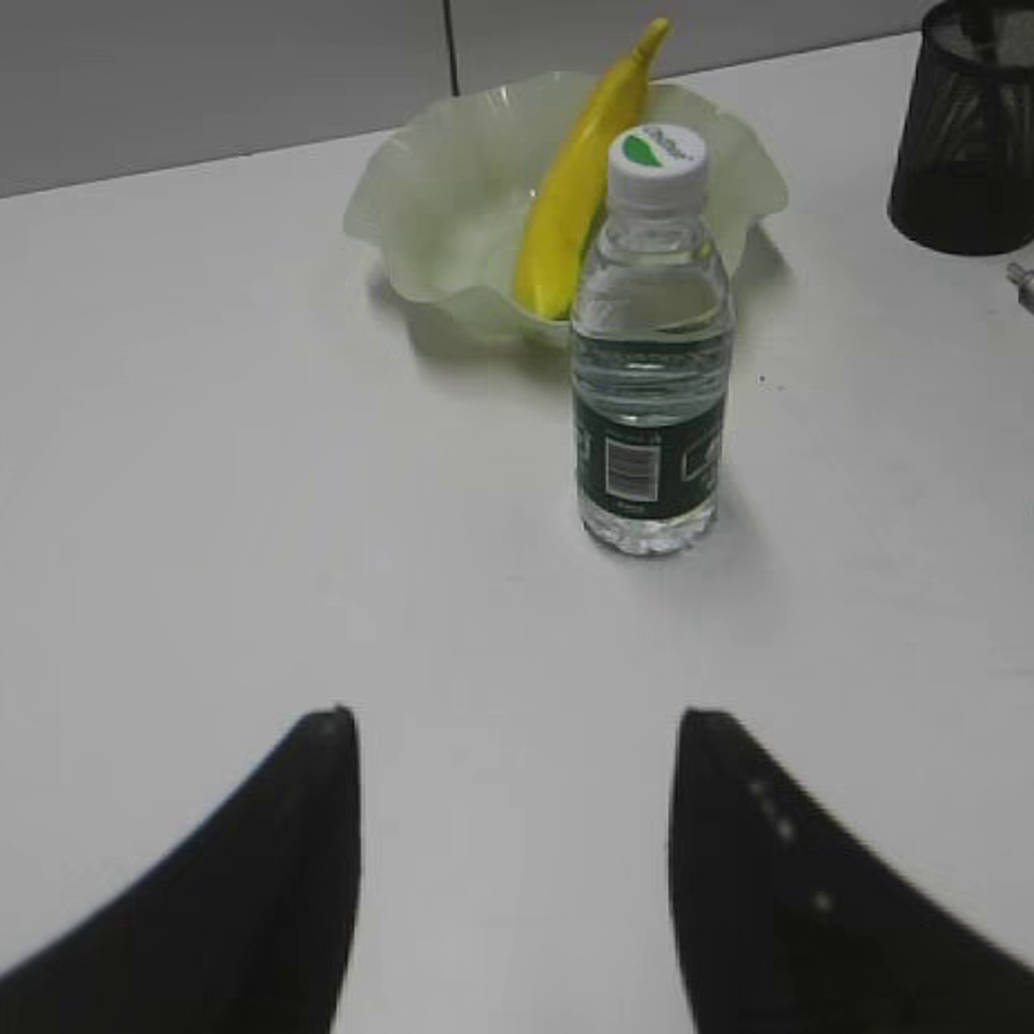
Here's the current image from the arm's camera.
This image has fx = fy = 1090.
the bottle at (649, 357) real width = 5.6 cm.
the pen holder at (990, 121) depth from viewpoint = 52.1 cm.
